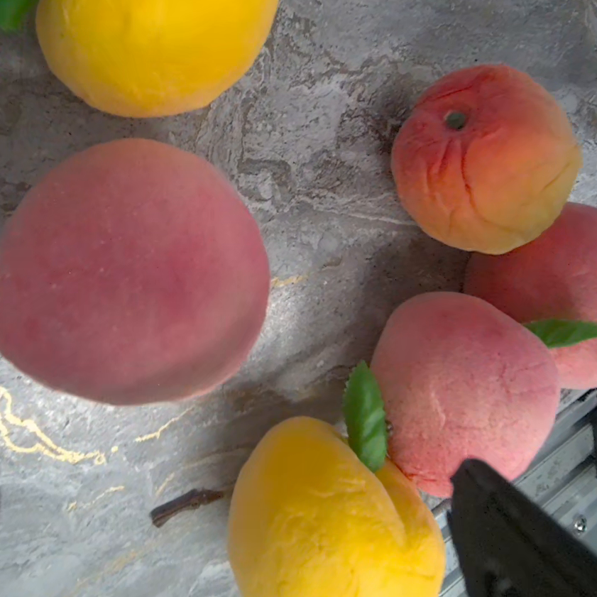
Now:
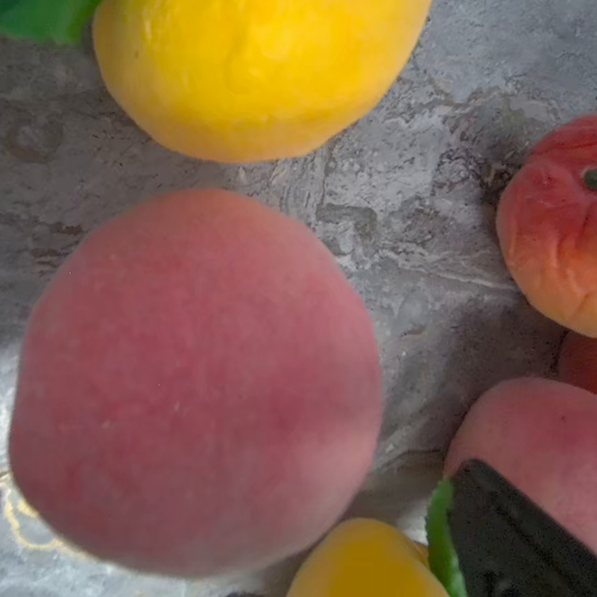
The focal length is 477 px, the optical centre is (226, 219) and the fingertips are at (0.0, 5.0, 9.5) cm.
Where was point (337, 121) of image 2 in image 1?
[219, 76]
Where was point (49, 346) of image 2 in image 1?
[13, 243]
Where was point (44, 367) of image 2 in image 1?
[10, 257]
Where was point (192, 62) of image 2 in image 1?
[98, 37]
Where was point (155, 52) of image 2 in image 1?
[73, 32]
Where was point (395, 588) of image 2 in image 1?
[315, 451]
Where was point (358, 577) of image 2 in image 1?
[287, 451]
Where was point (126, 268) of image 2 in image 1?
[65, 188]
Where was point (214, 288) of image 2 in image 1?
[127, 194]
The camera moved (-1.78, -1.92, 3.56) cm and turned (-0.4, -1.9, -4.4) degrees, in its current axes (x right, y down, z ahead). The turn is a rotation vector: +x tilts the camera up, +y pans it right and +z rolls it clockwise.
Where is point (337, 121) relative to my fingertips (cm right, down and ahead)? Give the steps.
Match in image 1: (219, 76)
Lens distortion: small
Without the rotation = (219, 76) rotated by (0.4, 1.9, 4.4) degrees = (246, 73)
Disparity in x = 246 - 337 = -91 px
Pixels from centre = 246 - 226 = 20 px
Depth = (focal length * move right - pixels from centre * move ahead) / disparity = (477 * (-1.78) - 20 * 3.56) / (-91) = (-849.06 - 71.2) / (-91) = -920.26 / (-91) = 10.1 cm
Right of the camera = (x - centre x) * depth / focal length = (337 - 226) * 10.1 / 477 = 2.4 cm
Down from the camera = (y - centre y) * depth / focal length = (121 - 219) * 10.1 / 477 = -2.1 cm
From the fingertips = (right, down, depth) - fingertips = (2.4, -2.1, 10.1) - (0.0, 5.0, 9.5) = (2.4, -7.1, 0.6) cm
Would the fingertips close on that exact spot? no
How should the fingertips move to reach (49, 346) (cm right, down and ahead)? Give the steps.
Match in image 1: (13, 243)
Lens distortion: small
Without the rotation = (13, 243) rotated by (0.4, 1.9, 4.4) degrees = (31, 224)
Disparity in y = 224 - 346 = -122 px
Pixels from centre = 224 - 219 = 5 px
Depth = (focal length * move down - pixels from centre * move ahead) / disparity = (477 * (-1.92) - 5 * 3.56) / (-122) = (-915.84 - 17.8) / (-122) = -933.64 / (-122) = 7.7 cm
Right of the camera = (x - centre x) * depth / focal length = (49 - 226) * 7.7 / 477 = -2.9 cm
Down from the camera = (y - centre y) * depth / focal length = (346 - 219) * 7.7 / 477 = 2.1 cm
From the fingertips = (right, down, depth) - fingertips = (-2.9, 2.1, 7.7) - (0.0, 5.0, 9.5) = (-2.9, -2.9, -1.8) cm
Would the fingertips close on that exact spot? no
